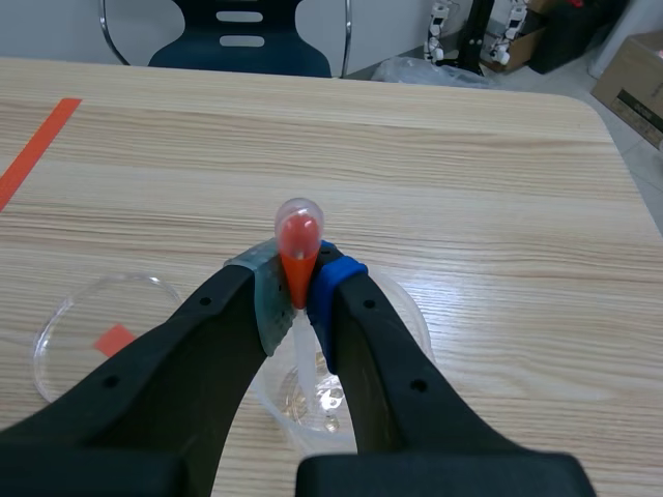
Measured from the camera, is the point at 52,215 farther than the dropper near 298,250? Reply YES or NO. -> YES
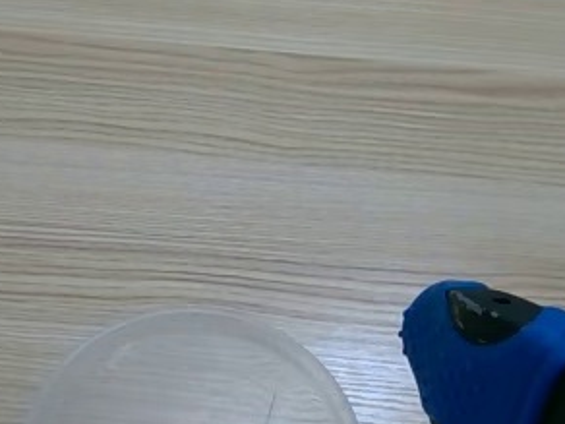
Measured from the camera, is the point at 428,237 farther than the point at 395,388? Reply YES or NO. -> YES
